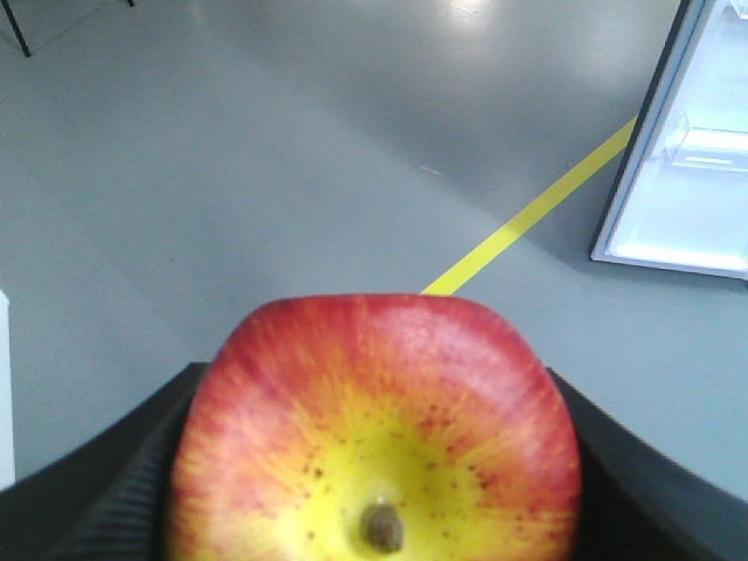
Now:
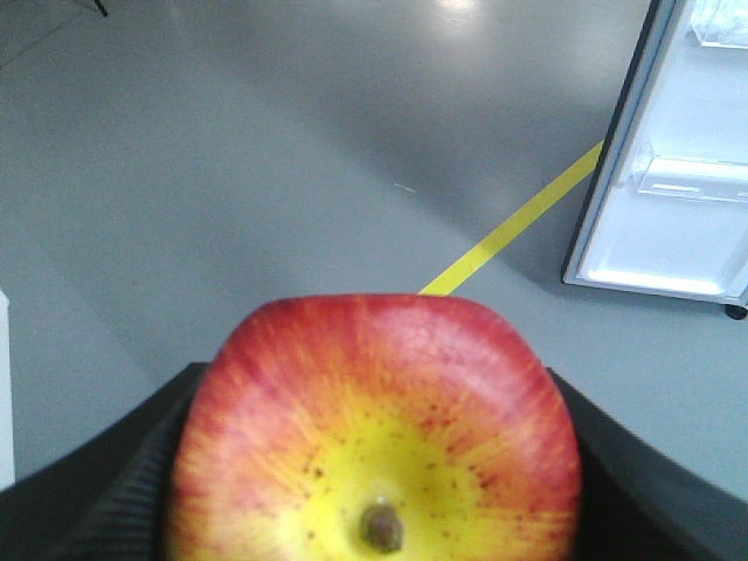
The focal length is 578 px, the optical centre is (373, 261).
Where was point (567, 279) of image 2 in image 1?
[595, 256]
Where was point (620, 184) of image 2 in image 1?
[653, 158]
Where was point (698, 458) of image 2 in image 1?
[727, 426]
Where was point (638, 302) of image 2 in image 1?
[665, 279]
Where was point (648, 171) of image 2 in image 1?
[682, 144]
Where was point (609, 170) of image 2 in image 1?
[643, 144]
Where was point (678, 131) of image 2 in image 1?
[712, 106]
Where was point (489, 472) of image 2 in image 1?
moved
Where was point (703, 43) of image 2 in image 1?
[741, 16]
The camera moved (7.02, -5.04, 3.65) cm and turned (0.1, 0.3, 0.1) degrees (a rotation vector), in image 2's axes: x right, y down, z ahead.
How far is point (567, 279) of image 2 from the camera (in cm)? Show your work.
Match in image 1: (595, 256)
Lens distortion: small
Without the rotation = (595, 256) rotated by (-0.1, -0.3, -0.1) degrees = (592, 257)
Shift in x = 592 - 567 = 25 px
Pixels from centre = 592 - 373 = 219 px
Depth = (focal length * move right - pixels from centre * move ahead) / shift = (578 * 7.02 - 219 * 3.65) / 25 = (4057.56 - 799.35) / 25 = 3258.21 / 25 = 130.3 cm
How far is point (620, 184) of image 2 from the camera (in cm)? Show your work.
Match in image 1: (653, 158)
Lens distortion: small
Without the rotation = (653, 158) rotated by (-0.1, -0.3, -0.1) degrees = (649, 159)
Shift in x = 649 - 620 = 29 px
Pixels from centre = 649 - 373 = 276 px
Depth = (focal length * move right - pixels from centre * move ahead) / shift = (578 * 7.02 - 276 * 3.65) / 29 = (4057.56 - 1007.4) / 29 = 3050.16 / 29 = 105.2 cm
